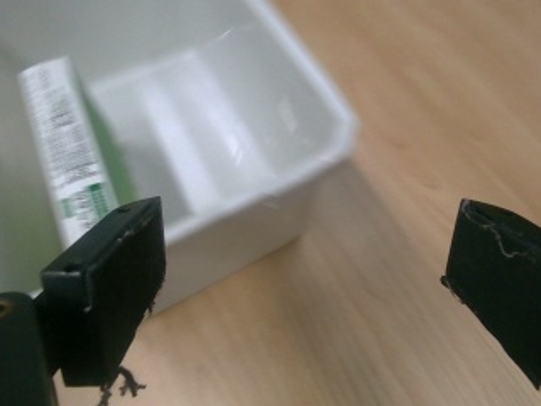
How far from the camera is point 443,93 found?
34.1cm

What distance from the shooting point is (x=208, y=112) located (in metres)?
0.328

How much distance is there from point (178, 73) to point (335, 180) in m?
0.181

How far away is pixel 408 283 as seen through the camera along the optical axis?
263 millimetres

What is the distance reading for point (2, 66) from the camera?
285mm

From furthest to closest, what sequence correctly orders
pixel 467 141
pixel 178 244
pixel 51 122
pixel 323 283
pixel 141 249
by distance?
pixel 467 141
pixel 323 283
pixel 51 122
pixel 178 244
pixel 141 249

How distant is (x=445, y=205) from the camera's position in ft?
0.952

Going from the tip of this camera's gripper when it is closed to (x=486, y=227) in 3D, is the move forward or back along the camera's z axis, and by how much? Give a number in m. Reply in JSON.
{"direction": "back", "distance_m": 0.032}

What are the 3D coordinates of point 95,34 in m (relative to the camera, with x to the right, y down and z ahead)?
(-0.150, -0.145, 0.313)

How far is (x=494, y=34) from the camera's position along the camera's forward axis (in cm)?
37.7

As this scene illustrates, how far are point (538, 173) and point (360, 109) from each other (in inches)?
6.14

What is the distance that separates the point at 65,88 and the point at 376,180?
23.1 cm

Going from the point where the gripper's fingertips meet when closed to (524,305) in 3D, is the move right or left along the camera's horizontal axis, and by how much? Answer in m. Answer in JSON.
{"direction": "right", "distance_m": 0.041}

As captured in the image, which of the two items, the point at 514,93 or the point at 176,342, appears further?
the point at 514,93

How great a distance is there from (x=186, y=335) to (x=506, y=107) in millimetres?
336

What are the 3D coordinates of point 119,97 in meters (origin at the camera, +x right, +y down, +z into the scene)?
(-0.138, -0.097, 0.334)

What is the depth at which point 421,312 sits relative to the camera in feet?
0.834

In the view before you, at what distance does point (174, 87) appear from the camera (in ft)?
1.115

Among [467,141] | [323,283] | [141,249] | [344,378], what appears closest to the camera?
[141,249]

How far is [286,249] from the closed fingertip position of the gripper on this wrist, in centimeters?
16.4

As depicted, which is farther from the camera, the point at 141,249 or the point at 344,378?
the point at 344,378

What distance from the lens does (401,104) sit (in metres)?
0.335

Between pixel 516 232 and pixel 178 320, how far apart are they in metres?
0.222

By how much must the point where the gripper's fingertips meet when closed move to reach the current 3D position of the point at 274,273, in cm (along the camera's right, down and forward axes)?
(-0.6, 4.4, 15.3)

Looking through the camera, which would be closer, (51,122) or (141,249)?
(141,249)

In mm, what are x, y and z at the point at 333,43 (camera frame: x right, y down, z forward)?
(64, -161, 369)

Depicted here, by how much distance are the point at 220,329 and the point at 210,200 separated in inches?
3.86
